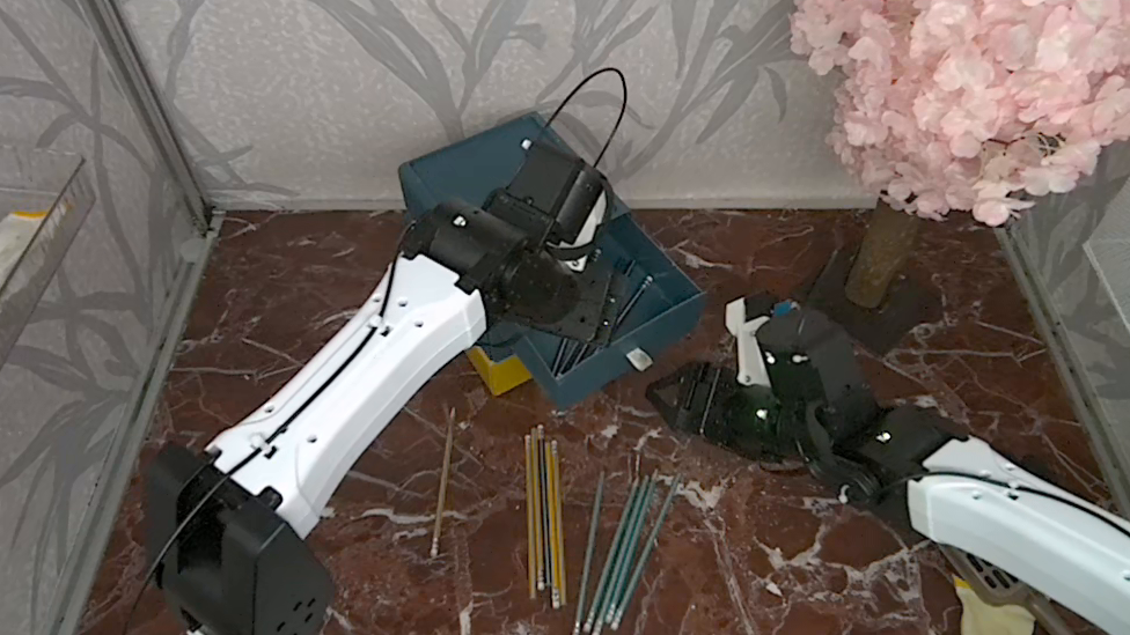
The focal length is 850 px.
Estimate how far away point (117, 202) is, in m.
1.073
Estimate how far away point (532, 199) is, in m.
0.620
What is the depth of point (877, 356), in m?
1.070
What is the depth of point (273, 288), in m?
1.140
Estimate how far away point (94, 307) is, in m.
1.024
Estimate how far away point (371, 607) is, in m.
0.874
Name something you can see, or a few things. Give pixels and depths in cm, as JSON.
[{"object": "pink artificial blossom tree", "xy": [985, 4], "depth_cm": 62.7}]
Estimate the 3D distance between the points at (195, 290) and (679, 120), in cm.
69.6
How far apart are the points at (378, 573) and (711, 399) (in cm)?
41.6
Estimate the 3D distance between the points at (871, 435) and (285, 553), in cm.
40.6
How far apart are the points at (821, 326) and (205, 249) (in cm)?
90.9
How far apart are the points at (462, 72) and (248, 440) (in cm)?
72.4
